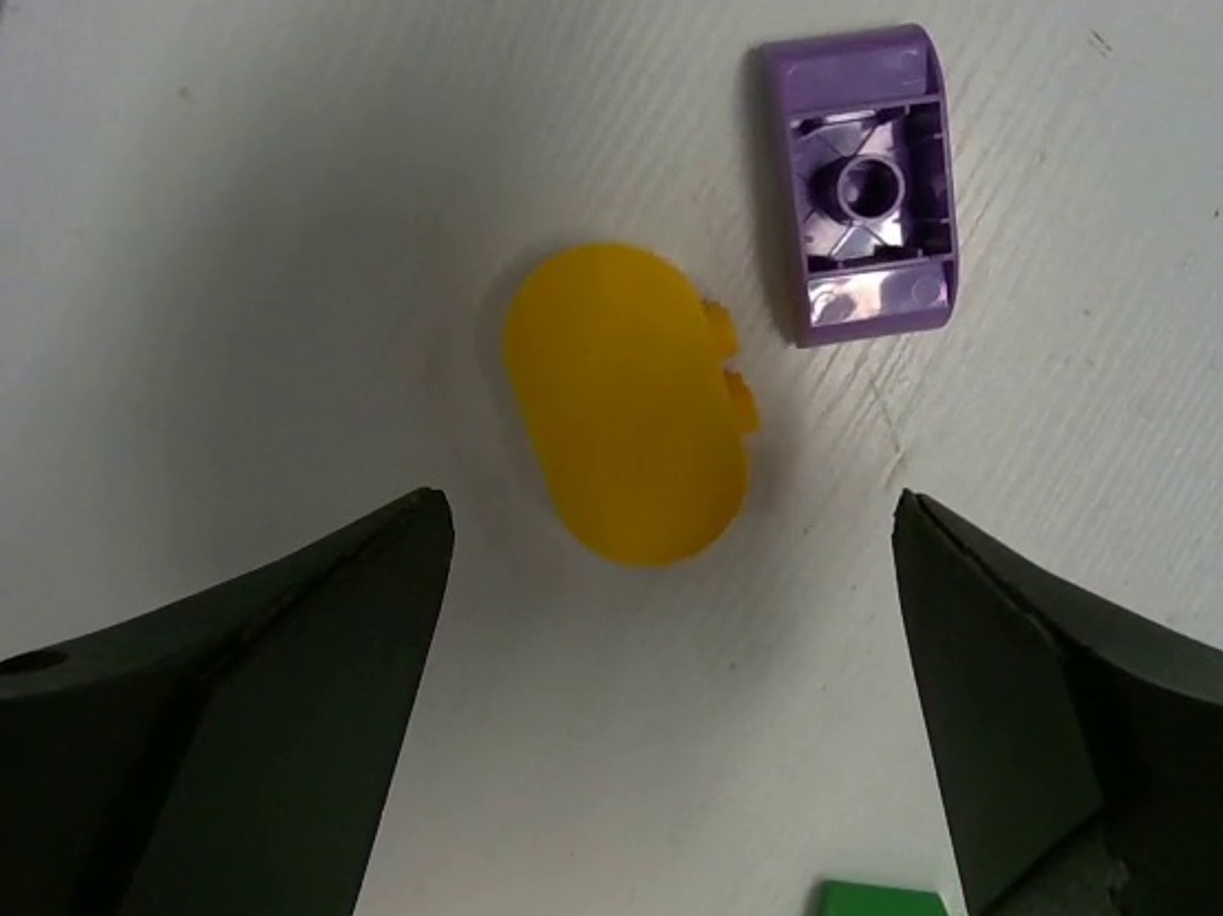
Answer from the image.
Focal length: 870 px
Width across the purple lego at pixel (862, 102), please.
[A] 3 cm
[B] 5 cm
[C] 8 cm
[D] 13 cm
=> [A]
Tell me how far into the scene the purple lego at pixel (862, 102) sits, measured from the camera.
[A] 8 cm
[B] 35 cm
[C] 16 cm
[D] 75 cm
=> [C]
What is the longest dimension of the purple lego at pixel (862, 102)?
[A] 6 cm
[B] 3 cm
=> [A]
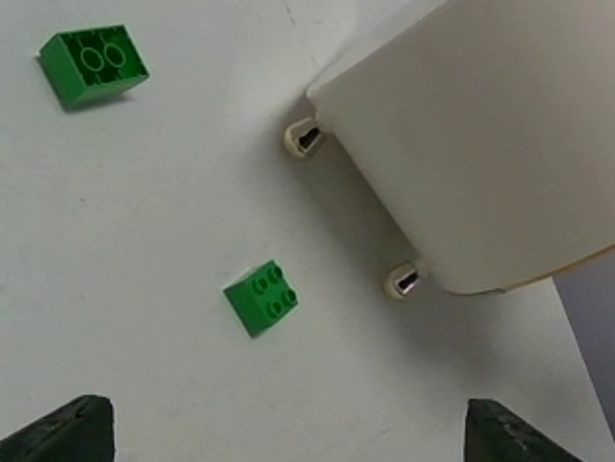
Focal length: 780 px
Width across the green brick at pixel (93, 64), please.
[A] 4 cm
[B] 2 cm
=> [A]
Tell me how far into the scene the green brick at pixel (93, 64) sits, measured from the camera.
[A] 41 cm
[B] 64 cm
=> [A]
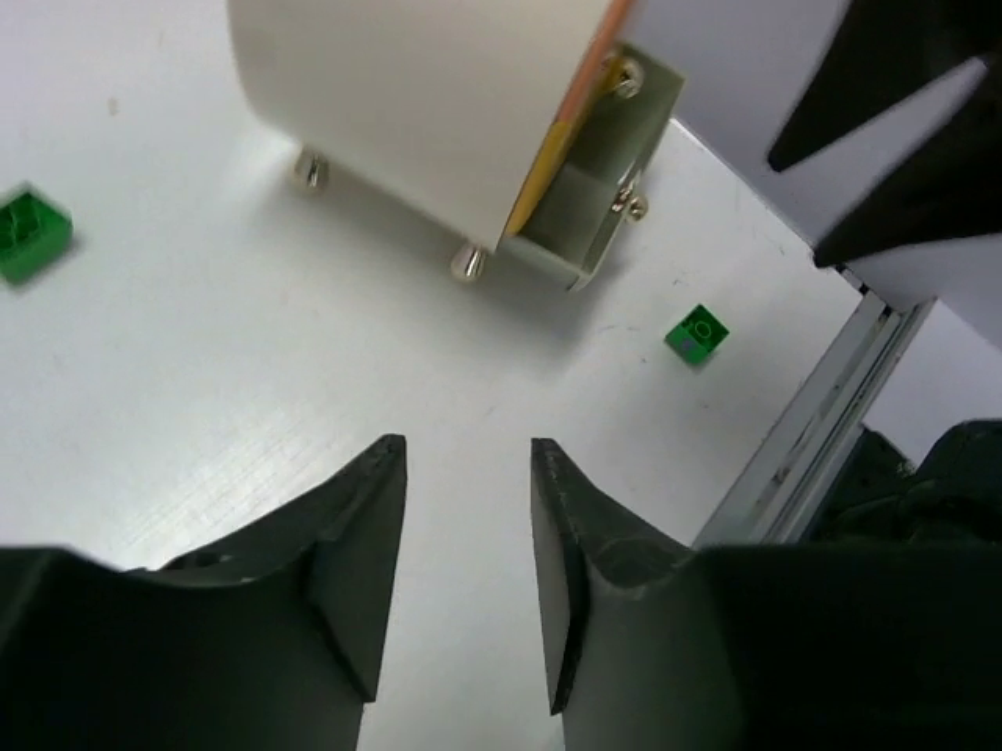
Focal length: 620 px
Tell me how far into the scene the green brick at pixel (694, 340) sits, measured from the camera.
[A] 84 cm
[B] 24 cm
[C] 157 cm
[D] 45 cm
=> [D]
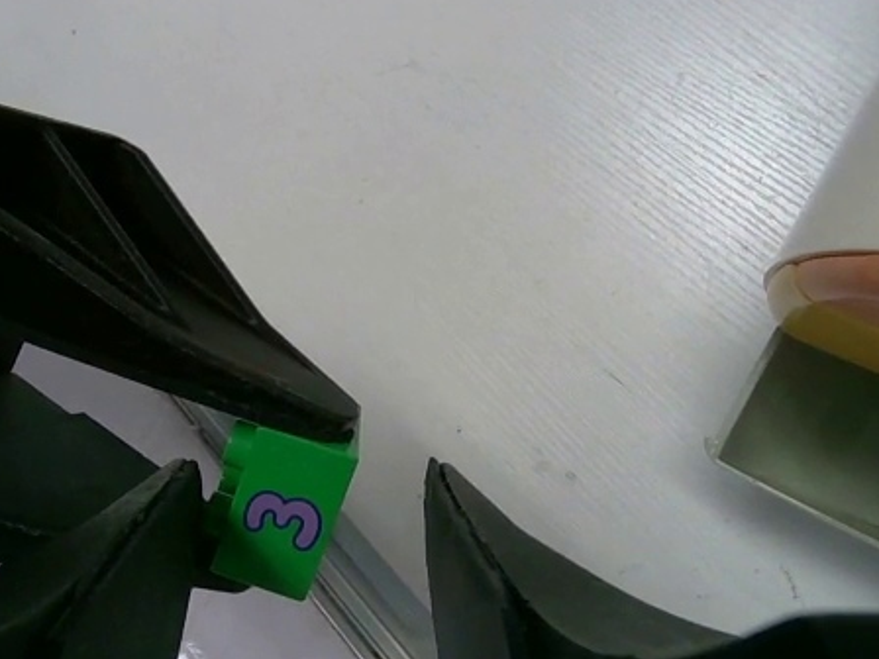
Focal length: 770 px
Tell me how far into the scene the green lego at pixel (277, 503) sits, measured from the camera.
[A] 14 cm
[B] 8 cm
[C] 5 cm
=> [A]
